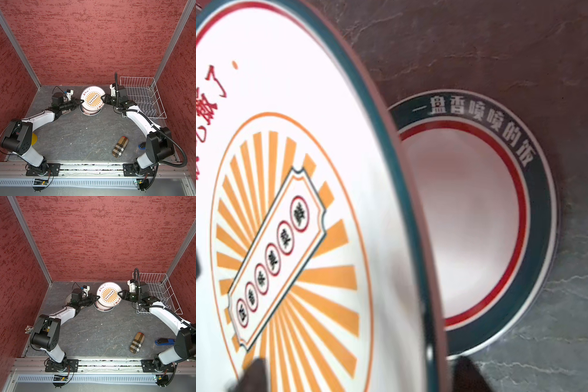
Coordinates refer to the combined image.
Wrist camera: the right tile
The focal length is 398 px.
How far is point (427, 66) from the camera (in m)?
0.398
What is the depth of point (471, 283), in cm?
29.6
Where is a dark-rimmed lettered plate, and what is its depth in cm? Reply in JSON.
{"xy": [481, 229], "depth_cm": 30.4}
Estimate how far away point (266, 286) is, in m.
0.166
